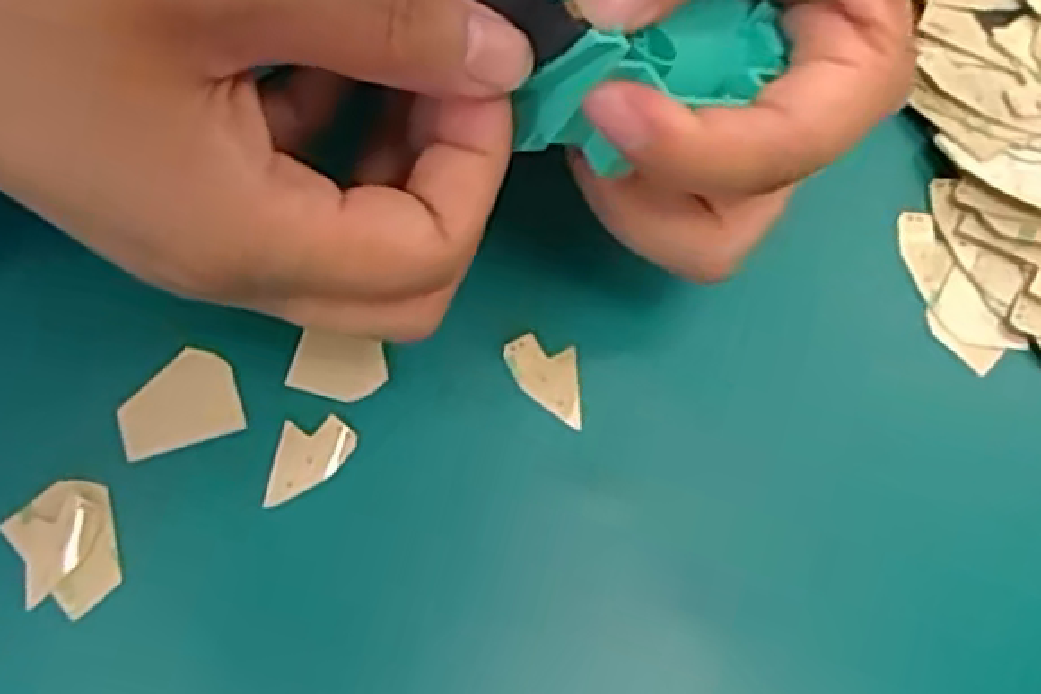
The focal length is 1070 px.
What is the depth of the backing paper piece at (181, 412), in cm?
26.7
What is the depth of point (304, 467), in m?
0.262
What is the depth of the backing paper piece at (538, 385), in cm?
27.4
